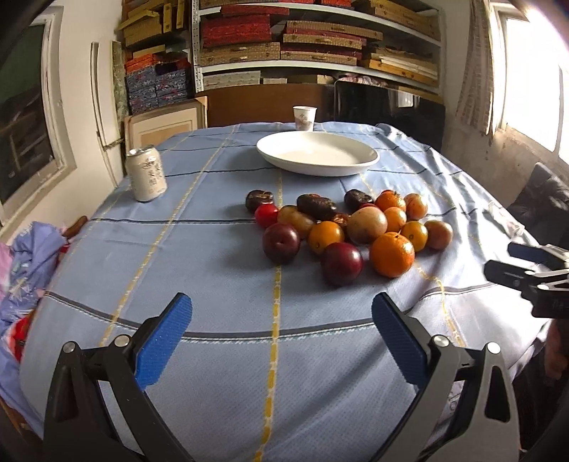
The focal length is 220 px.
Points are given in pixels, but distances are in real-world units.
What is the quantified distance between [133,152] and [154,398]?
1.195ft

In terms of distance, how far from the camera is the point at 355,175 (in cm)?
39.4

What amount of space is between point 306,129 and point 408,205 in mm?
476

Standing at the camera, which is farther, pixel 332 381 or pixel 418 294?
pixel 418 294

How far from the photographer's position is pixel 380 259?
19.2cm

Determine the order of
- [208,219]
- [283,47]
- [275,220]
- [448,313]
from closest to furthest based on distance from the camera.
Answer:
[448,313] → [275,220] → [208,219] → [283,47]

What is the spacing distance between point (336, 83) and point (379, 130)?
713mm

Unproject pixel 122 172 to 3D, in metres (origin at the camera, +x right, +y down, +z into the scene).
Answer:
(-1.221, -0.477, 1.310)

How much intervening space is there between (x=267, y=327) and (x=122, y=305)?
0.153m

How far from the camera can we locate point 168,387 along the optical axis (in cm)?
11.3

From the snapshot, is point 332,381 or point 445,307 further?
point 445,307

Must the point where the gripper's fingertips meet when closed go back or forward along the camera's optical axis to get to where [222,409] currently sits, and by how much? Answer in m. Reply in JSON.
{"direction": "back", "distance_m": 0.026}

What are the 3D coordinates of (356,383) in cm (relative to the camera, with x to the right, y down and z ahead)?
(4.9, 9.7, 11.2)

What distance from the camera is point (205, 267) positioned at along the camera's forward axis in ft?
0.721

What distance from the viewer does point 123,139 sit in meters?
1.230

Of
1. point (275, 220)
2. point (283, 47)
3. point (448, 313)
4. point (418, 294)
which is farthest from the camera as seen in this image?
point (283, 47)

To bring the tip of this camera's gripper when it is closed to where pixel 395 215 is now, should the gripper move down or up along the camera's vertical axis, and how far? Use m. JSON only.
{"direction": "up", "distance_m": 0.058}

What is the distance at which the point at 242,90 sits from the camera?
1.218 metres

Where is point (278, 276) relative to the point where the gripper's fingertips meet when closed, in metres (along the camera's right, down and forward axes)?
(-0.002, 0.006, 0.079)

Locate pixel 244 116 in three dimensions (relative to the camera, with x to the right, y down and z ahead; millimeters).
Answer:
(-253, -801, 1317)

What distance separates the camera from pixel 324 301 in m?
0.180

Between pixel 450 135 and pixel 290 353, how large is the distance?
6.489ft

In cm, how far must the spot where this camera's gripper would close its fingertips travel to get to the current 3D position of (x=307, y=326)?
5.1

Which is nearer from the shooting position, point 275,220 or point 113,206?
point 275,220

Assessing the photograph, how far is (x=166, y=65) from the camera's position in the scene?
3.715ft

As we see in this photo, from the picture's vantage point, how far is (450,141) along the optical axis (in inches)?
50.28

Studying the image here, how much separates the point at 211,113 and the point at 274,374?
1.548 m
